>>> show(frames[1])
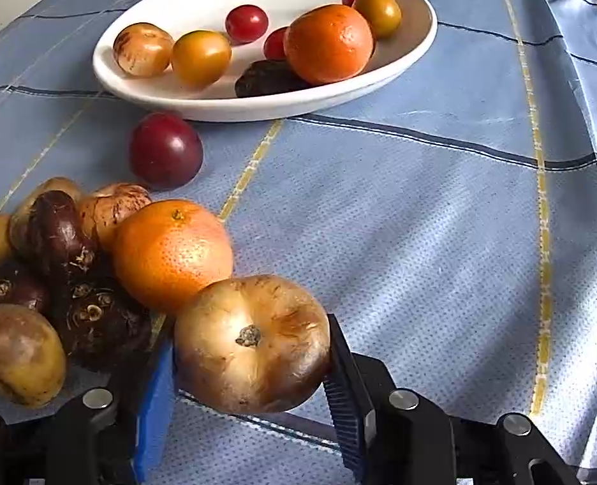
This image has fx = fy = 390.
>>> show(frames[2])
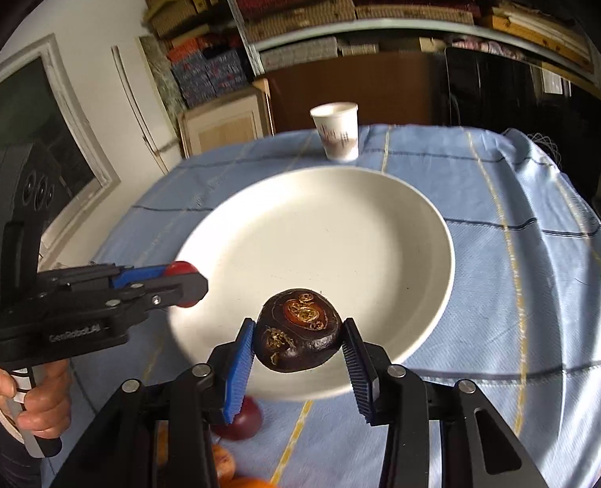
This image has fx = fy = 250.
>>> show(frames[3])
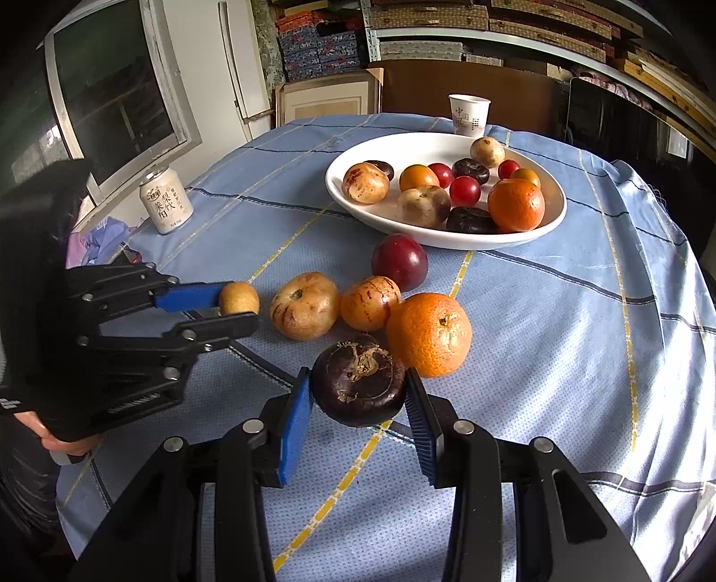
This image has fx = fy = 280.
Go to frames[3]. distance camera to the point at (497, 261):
21 cm
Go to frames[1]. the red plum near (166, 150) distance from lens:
18 cm
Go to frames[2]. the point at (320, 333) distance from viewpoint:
10 cm
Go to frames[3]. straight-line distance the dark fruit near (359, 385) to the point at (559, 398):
13 cm
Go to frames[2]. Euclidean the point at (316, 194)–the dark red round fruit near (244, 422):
25 cm
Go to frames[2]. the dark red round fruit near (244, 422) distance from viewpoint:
12 cm
